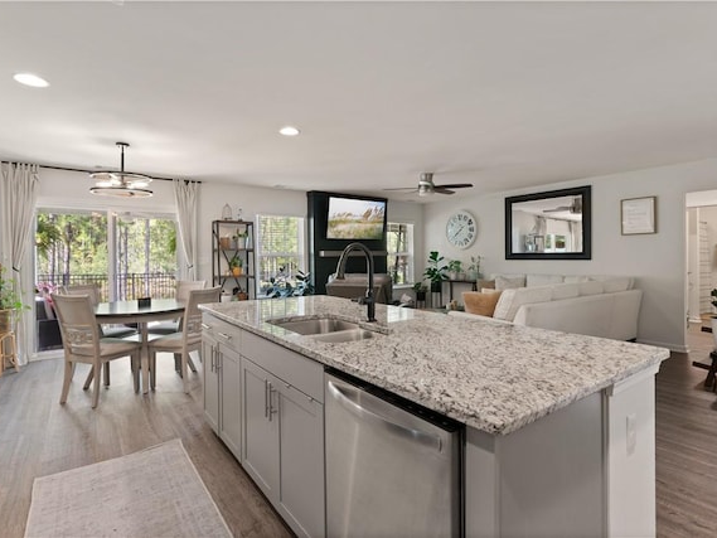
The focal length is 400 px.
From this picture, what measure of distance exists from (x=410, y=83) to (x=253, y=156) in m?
2.42

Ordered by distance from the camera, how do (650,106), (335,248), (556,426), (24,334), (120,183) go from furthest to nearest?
(335,248), (24,334), (120,183), (650,106), (556,426)

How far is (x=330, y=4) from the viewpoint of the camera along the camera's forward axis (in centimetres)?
181

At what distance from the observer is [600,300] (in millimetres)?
4476

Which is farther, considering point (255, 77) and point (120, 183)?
point (120, 183)

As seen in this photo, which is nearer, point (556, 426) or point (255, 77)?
point (556, 426)

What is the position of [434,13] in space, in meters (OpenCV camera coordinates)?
(0.35, -1.19, 1.87)

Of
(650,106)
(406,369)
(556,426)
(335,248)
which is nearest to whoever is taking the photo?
(556,426)

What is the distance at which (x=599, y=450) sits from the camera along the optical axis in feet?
4.03

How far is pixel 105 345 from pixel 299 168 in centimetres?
291

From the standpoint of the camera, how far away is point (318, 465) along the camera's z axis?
153 centimetres

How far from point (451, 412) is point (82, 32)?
2.46 metres

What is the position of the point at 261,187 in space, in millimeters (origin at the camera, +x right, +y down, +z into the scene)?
(-1566, -1326, 6539)

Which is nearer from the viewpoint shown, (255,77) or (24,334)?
(255,77)

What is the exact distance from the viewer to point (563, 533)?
1.10m

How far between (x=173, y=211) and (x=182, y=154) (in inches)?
67.1

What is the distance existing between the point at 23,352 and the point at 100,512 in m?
3.84

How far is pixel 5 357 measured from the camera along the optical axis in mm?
4484

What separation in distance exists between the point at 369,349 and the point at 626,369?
86 cm

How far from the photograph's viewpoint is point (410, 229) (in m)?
8.45

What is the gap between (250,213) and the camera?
649cm

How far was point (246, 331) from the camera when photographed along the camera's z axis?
86.3 inches

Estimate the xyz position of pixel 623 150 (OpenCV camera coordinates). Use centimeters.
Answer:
(285, -128, 429)
